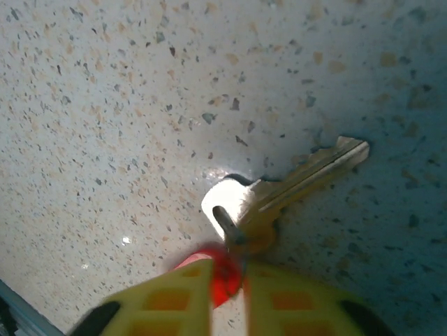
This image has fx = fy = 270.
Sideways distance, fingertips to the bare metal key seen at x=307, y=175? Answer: It's 2.0 centimetres to the right.
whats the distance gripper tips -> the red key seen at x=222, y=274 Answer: 0.2 centimetres.
